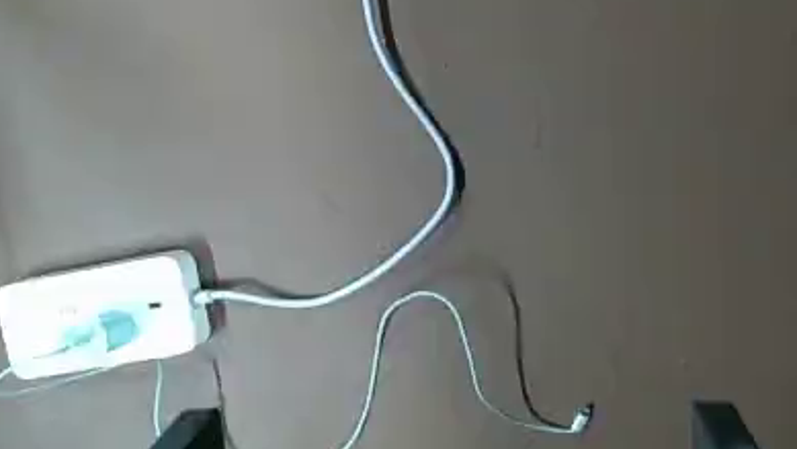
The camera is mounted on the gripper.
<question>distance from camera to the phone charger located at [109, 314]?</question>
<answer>Roughly 0.689 meters from the viewpoint.</answer>
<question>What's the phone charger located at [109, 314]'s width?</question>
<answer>0.089 meters, roughly.</answer>
